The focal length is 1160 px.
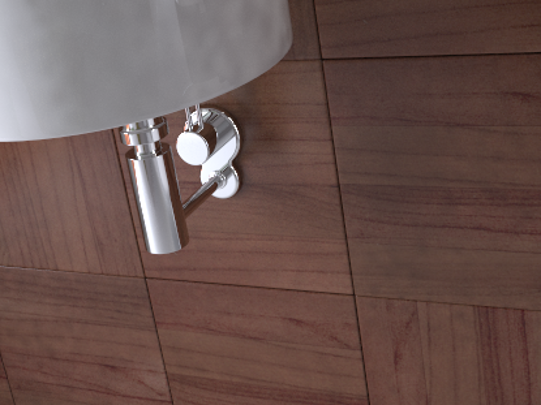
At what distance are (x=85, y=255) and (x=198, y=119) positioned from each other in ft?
1.15

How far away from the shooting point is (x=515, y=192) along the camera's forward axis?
135 cm

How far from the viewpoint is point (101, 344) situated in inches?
68.2

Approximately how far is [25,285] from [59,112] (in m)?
0.75

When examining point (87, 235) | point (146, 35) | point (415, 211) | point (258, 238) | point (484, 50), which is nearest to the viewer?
point (146, 35)

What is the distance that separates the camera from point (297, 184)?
1.46 metres

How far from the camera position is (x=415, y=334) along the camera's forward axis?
4.88 feet

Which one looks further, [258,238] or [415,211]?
[258,238]

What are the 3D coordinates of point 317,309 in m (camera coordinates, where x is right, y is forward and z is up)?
(0.06, 1.54, -0.14)

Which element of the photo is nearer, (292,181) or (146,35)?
(146,35)

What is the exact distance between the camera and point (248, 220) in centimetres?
152

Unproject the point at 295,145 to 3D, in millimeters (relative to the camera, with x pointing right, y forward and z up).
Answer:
(30, 1440, 70)

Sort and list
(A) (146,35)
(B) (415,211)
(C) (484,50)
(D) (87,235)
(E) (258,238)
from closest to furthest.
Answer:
1. (A) (146,35)
2. (C) (484,50)
3. (B) (415,211)
4. (E) (258,238)
5. (D) (87,235)

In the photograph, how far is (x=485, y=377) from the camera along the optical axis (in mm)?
1473

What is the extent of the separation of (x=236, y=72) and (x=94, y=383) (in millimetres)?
818

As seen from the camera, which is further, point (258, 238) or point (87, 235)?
point (87, 235)

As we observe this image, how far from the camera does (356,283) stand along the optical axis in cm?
149

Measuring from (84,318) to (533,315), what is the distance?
671mm

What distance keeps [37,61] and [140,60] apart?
0.31 ft

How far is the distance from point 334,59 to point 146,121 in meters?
0.24

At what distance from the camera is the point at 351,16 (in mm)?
1336

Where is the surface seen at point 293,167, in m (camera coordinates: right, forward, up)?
(0.03, 1.46, 0.04)

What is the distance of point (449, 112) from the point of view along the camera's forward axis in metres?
1.34
